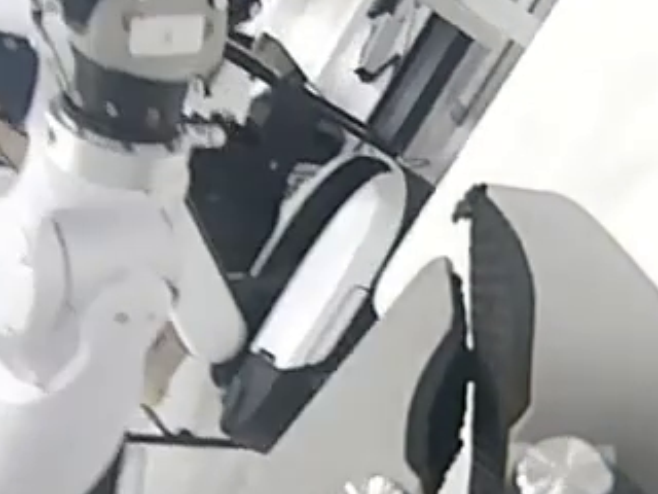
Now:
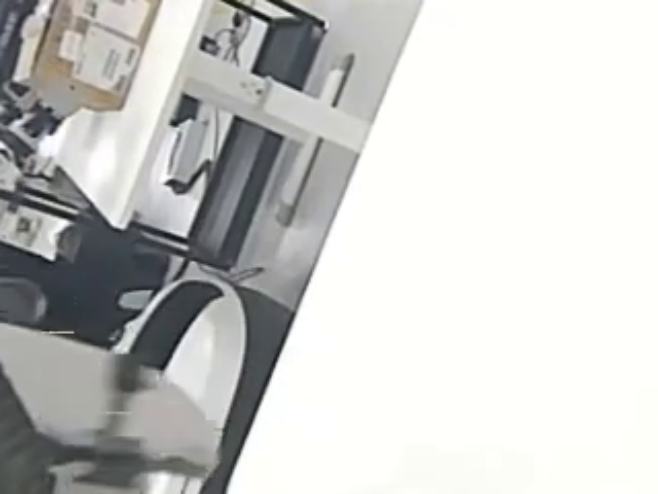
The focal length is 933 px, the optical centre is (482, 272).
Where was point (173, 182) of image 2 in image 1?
[362, 70]
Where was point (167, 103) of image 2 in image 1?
out of view
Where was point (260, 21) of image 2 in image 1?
out of view
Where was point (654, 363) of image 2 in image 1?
out of view
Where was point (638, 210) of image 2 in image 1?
out of view
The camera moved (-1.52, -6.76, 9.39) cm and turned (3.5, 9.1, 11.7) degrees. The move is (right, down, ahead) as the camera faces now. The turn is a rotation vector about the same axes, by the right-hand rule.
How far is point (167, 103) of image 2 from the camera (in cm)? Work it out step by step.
Match in image 1: out of view, so can't triangulate
Estimated depth ≈ 146.5 cm
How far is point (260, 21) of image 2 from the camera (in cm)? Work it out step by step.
Match in image 1: out of view, so can't triangulate
Estimated depth ≈ 273.5 cm
